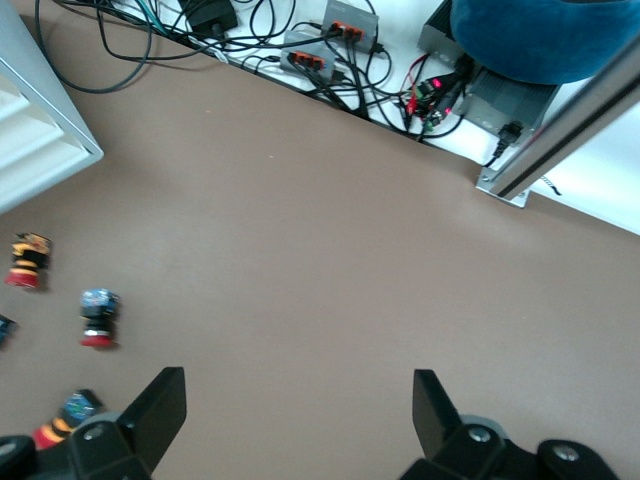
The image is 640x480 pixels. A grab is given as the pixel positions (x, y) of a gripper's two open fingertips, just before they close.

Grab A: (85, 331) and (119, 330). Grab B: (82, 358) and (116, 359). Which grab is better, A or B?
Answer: A

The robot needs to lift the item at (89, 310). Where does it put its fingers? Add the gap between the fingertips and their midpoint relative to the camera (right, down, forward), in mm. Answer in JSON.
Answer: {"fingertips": [[82, 318], [119, 317]], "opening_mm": 53, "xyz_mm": [-321, 107, 556]}

